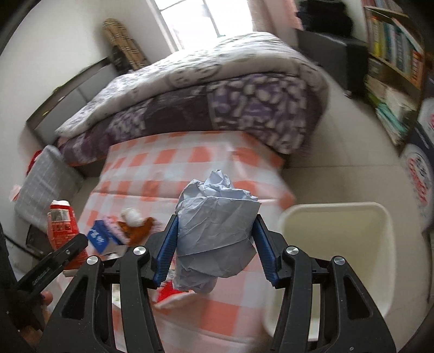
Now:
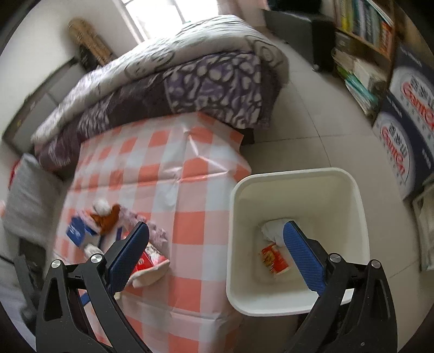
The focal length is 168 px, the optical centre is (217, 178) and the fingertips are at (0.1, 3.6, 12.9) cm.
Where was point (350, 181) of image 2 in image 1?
[385, 216]
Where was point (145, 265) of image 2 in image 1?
[174, 291]
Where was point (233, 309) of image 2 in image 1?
[266, 334]
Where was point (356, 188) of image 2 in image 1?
[389, 223]
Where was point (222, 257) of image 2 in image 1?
[263, 285]
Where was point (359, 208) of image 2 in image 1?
[391, 243]
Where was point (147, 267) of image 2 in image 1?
[176, 293]
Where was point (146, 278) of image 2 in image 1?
[176, 300]
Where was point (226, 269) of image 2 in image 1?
[265, 297]
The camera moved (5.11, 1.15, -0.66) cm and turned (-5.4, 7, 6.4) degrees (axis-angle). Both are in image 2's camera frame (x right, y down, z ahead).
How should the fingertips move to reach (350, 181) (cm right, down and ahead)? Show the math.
In image 1: (385, 216)
Lens distortion: too large to triangulate
Depth ≈ 21.9 cm
Right of the camera ≈ 22.8 cm
Down from the camera ≈ 0.6 cm
Offset = (right, down, depth) − fingertips = (22.8, 0.6, 21.9) − (0.1, 3.6, 12.9) = (22.7, -3.0, 9.0) cm
Is that point where the fingertips would close? no
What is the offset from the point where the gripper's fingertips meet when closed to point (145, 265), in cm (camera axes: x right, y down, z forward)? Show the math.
In image 1: (174, 291)
Lens distortion: too large to triangulate
Depth ≈ 20.8 cm
Right of the camera ≈ -10.7 cm
Down from the camera ≈ 13.0 cm
Offset = (right, down, depth) − fingertips = (-10.7, 13.0, 20.8) − (0.1, 3.6, 12.9) = (-10.8, 9.4, 7.9) cm
Is that point where the fingertips would close? no
